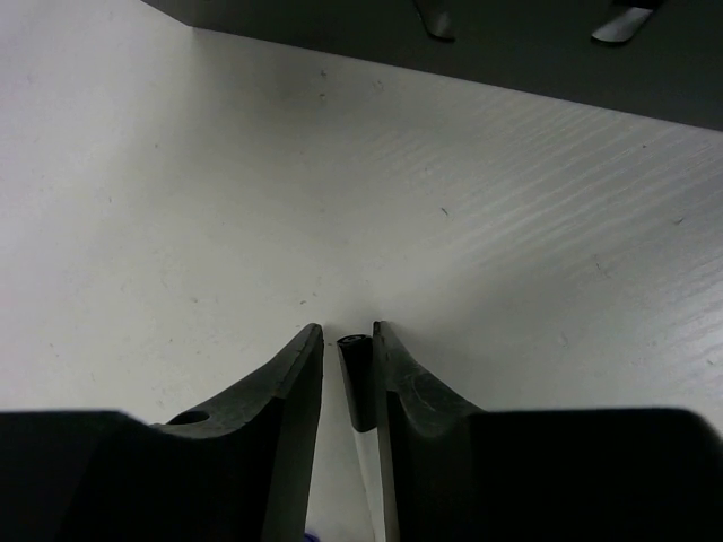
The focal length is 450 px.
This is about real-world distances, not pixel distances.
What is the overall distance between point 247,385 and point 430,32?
0.285ft

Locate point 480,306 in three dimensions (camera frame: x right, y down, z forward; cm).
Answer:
(3.7, 1.0, 14.2)

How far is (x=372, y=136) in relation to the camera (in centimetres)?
14.2

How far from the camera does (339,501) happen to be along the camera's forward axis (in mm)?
168

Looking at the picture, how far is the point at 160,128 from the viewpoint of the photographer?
16.3cm

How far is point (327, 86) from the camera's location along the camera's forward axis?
0.471ft

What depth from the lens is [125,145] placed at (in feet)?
0.55

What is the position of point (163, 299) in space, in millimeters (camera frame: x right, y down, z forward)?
(-79, 10, 175)

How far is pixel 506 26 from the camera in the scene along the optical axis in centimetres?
8.4

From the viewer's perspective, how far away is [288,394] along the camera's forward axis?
90mm

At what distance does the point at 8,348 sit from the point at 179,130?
0.14 m

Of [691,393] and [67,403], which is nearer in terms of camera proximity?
[691,393]

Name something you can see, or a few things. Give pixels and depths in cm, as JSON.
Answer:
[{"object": "marker", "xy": [355, 377], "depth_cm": 15.4}]

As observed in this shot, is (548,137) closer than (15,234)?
Yes

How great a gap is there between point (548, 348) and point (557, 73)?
0.259 feet

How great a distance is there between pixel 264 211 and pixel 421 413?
104 mm

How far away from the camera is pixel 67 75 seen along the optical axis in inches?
6.72

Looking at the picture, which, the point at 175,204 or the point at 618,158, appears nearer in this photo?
the point at 618,158
